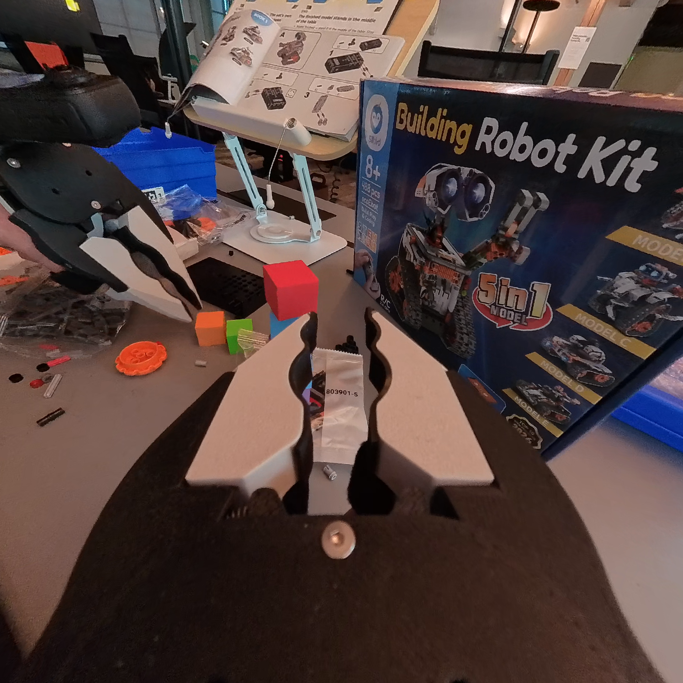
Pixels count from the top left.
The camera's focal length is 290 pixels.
Operator: Which object, the blue bin located at x=159, y=162 or the red cube located at x=291, y=288, has more distance to the camera?
Robot: blue bin
Operator: Which object, the big robot kit box located at x=517, y=240 or the spot at x=436, y=212, has more distance to the camera?
Robot: spot at x=436, y=212
Operator: Which object, the spot at x=294, y=143 or the spot at x=458, y=144, has more distance to the camera?
Robot: spot at x=294, y=143
Operator: Which object, the spot at x=59, y=28 or the spot at x=269, y=44, has more distance to the camera?
Robot: spot at x=59, y=28
Operator: Which object, the spot at x=406, y=92 or the spot at x=616, y=163, has more distance to the camera?
Robot: spot at x=406, y=92
Operator: Quick check: how far is the blue bin located at x=159, y=162 from the red cube located at x=291, y=288 (millimetres)? Digits only.
Robot: 514
